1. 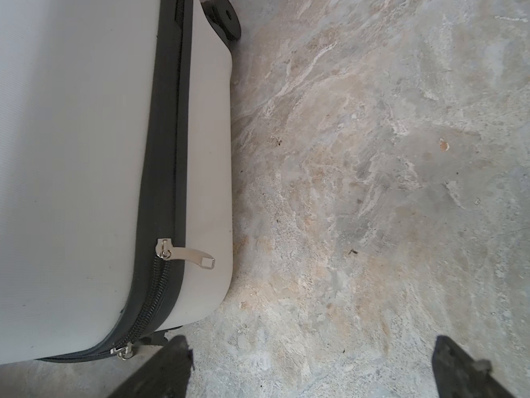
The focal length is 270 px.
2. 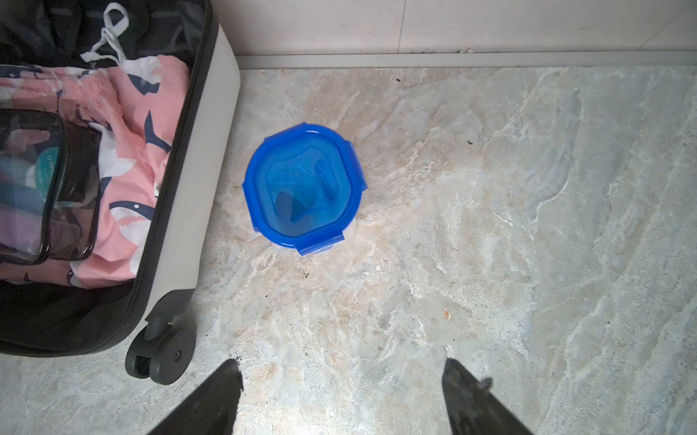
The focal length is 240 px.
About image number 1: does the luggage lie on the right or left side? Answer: left
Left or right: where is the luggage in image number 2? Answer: left
